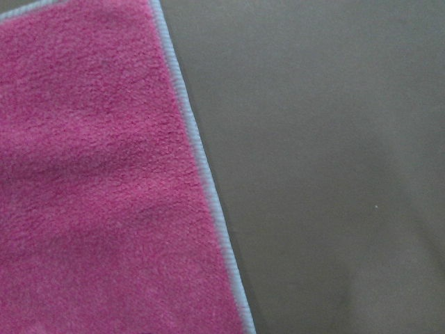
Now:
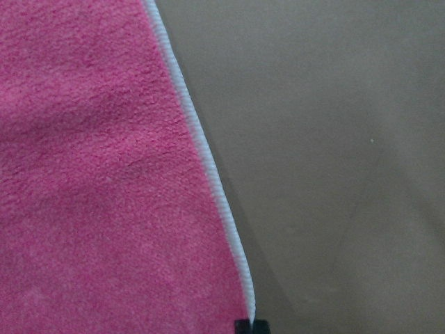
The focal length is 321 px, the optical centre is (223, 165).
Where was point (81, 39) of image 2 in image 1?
[103, 86]
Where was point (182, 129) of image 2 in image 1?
[194, 180]
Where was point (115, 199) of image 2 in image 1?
[124, 243]
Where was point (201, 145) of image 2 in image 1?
[212, 197]
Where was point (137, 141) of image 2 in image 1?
[149, 189]
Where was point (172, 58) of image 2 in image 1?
[188, 111]
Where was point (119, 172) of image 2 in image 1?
[130, 218]
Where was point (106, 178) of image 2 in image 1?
[117, 223]
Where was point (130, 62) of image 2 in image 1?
[148, 112]
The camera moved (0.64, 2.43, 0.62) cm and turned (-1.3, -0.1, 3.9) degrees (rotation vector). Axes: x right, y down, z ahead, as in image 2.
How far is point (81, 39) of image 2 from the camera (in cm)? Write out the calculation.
Match in image 1: (103, 86)
Lens distortion: small
Without the rotation = (103, 86) rotated by (1.3, 0.1, -3.9) degrees = (98, 87)
Shift in y = 87 - 39 = 48 px
Pixels from centre = 87 - 165 = -78 px
Depth = (focal length * move down - pixels from centre * move ahead) / shift = (321 * 2.43 - (-78) * 0.62) / 48 = (780.03 - (-48.36)) / 48 = 828.39 / 48 = 17.3 cm
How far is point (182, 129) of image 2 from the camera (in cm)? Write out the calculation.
Match in image 1: (194, 180)
Lens distortion: small
Without the rotation = (194, 180) rotated by (1.3, 0.1, -3.9) degrees = (195, 175)
Shift in y = 175 - 129 = 46 px
Pixels from centre = 175 - 165 = 10 px
Depth = (focal length * move down - pixels from centre * move ahead) / shift = (321 * 2.43 - 10 * 0.62) / 46 = (780.03 - 6.2) / 46 = 773.83 / 46 = 16.8 cm
